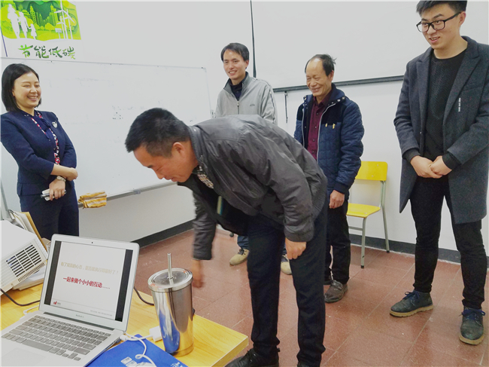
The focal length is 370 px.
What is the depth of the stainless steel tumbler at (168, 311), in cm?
82.2
